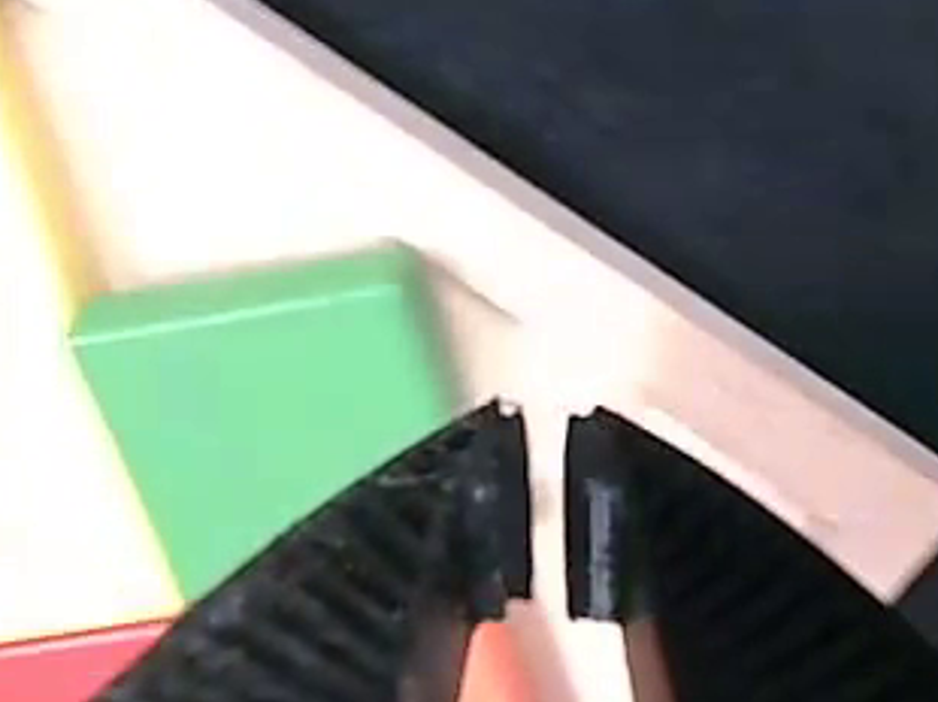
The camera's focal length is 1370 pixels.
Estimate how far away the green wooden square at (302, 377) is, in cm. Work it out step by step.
Real size ~ 3.8 cm
Opposite edges: (123, 458), (440, 315)
Apparent size = sqrt((440 - 123)**2 + (458 - 315)**2) = 348 px
Depth = focal length * real size / apparent size = 1370 * 3.8 / 348 = 15.0 cm
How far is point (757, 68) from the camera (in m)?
0.141
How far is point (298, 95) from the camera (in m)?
0.136
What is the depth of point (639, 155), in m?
0.144
